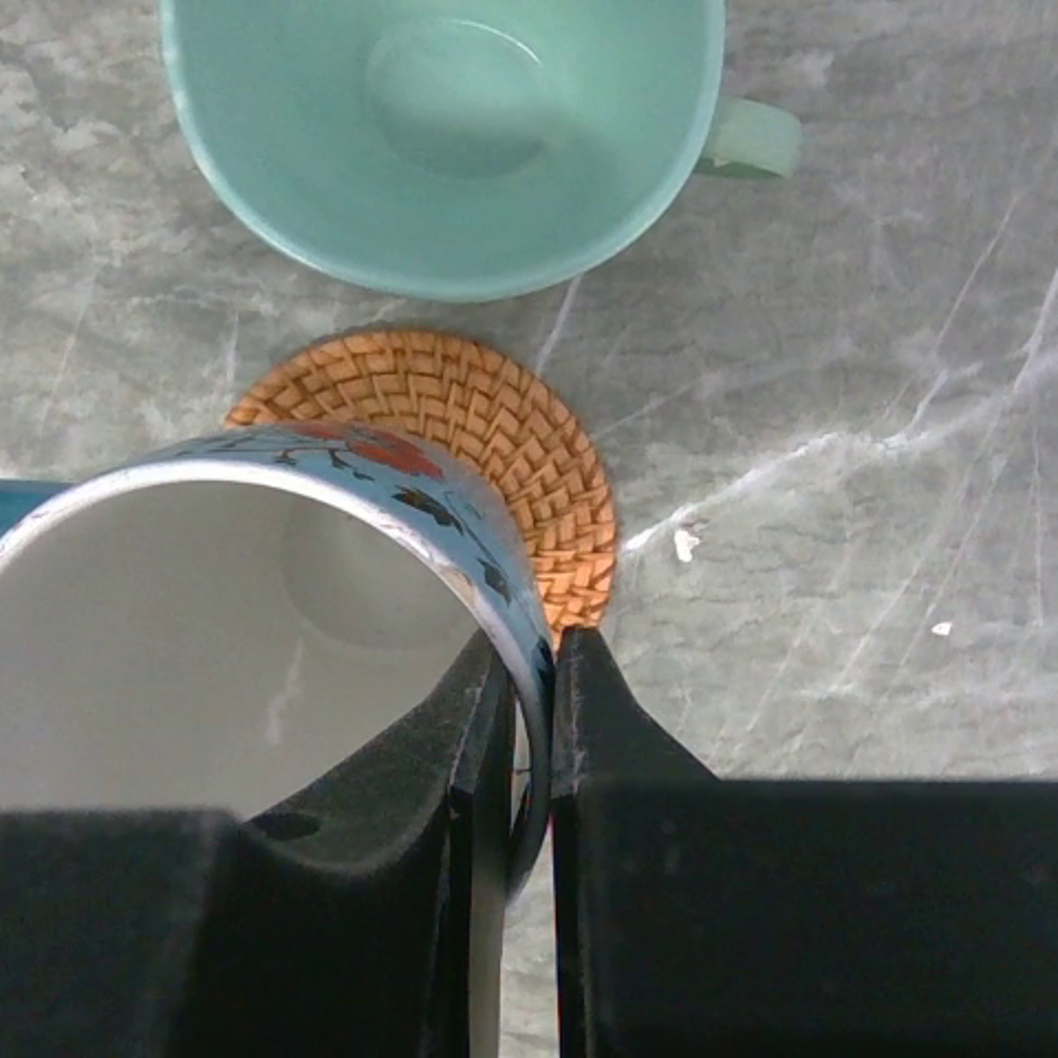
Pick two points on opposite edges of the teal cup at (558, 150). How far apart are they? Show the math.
Real size ≈ 11.0 cm
Edge pixels: (192, 150), (799, 150)
Size in the image = 799 - 192 = 607 px
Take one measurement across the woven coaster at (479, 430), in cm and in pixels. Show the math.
Real size ≈ 9.3 cm
Edge pixels: (304, 350), (617, 552)
Size in the image = √((617 - 304)² + (552 - 350)²) = 373 px
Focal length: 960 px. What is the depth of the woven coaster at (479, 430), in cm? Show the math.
Distance = focal length · real size / size in the image = 960 · 9.3 / 373 = 23.9 cm
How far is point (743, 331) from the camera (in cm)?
24.4
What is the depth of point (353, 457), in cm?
12.8
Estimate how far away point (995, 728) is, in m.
0.272
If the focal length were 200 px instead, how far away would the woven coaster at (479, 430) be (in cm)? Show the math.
Distance = focal length · real size / size in the image = 200 · 9.3 / 373 = 5.0 cm
